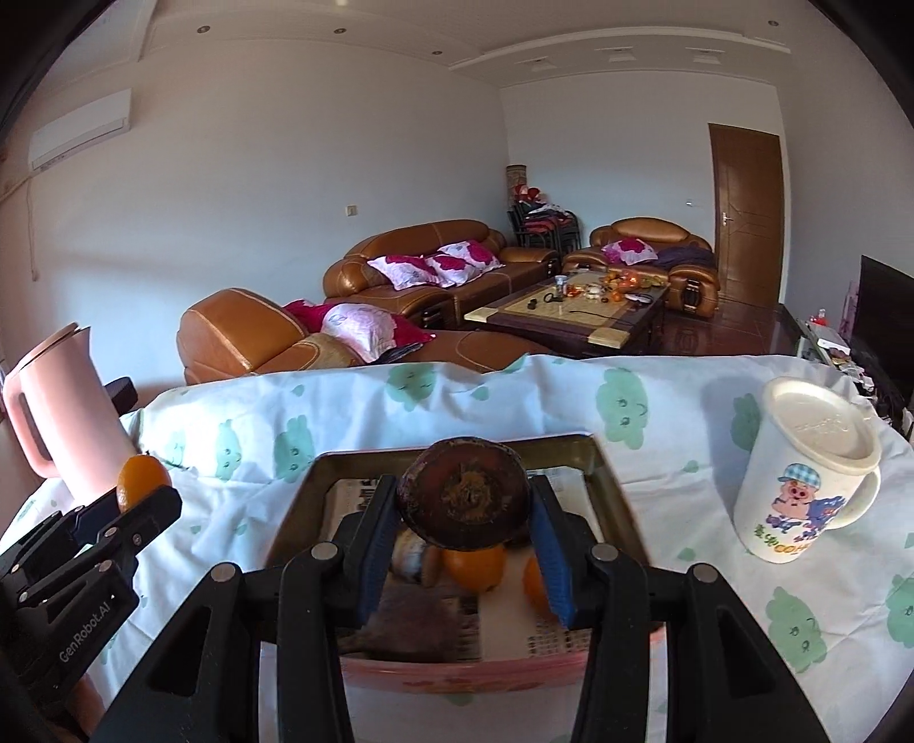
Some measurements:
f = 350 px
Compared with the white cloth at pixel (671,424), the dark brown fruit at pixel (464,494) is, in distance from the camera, closer.
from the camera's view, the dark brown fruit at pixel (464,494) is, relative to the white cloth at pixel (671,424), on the left.
